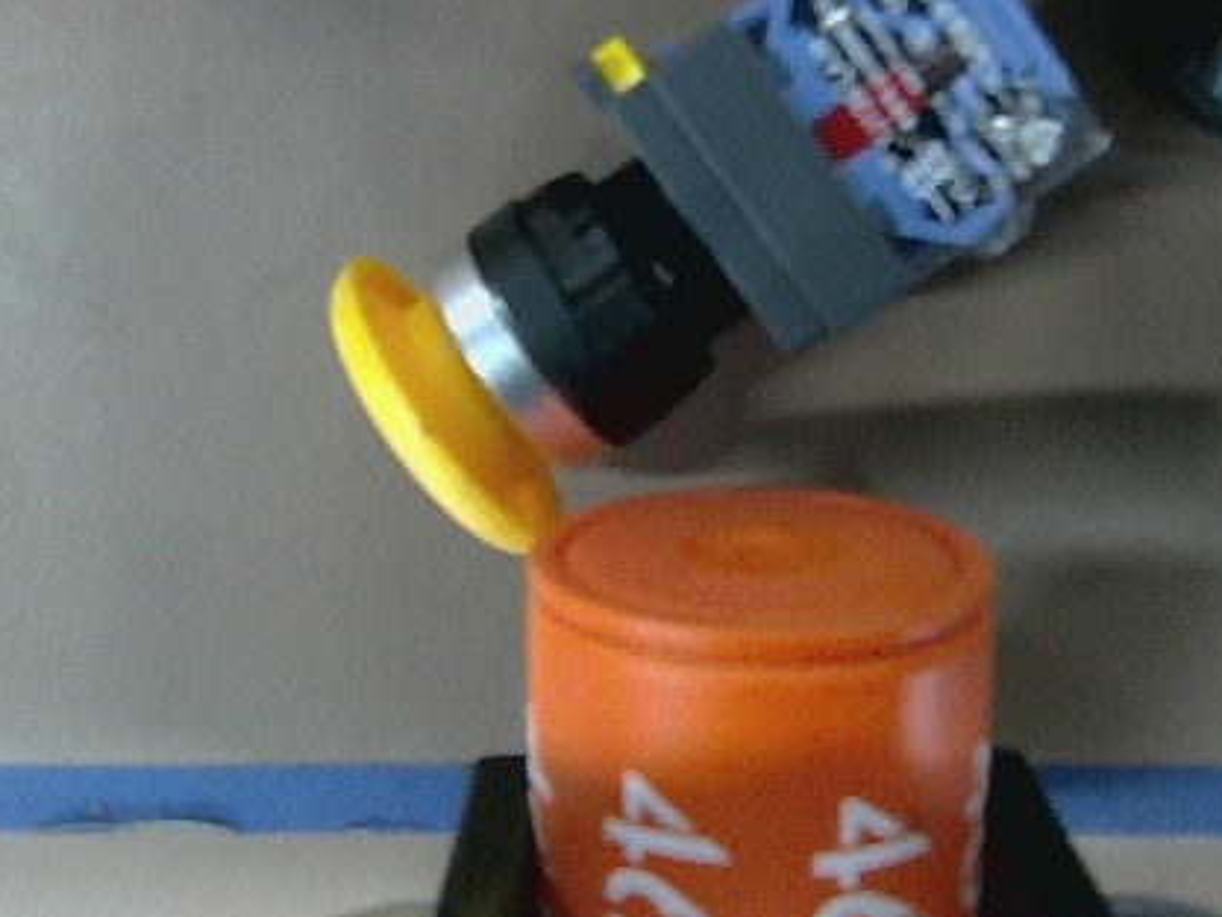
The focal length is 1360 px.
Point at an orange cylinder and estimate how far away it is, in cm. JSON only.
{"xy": [762, 662], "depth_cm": 11.7}
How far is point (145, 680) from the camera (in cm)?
18.4
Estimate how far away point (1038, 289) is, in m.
0.16
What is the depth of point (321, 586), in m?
0.18
